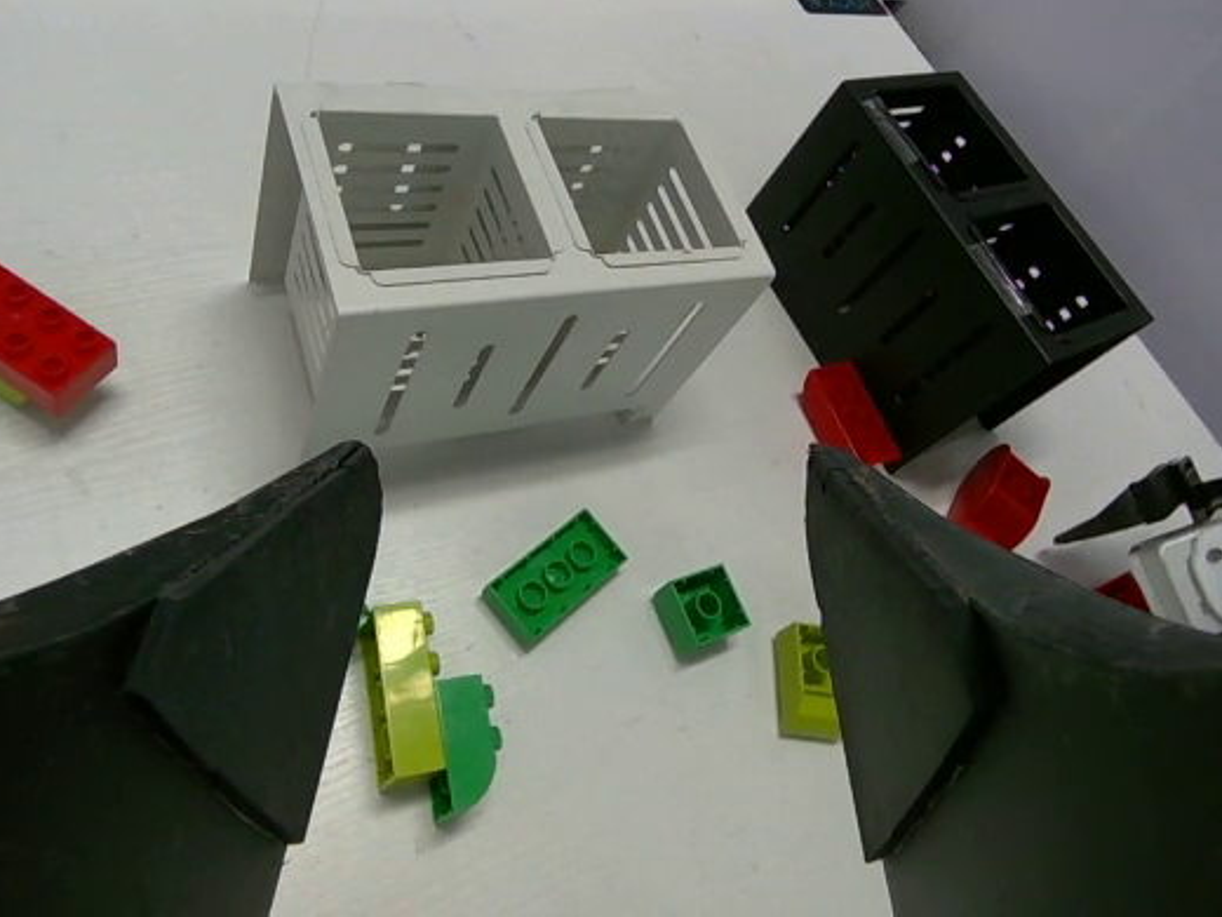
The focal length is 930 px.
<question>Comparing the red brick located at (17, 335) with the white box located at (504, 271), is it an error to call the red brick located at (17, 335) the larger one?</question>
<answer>yes</answer>
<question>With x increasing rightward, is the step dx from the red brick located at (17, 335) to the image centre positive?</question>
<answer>yes</answer>
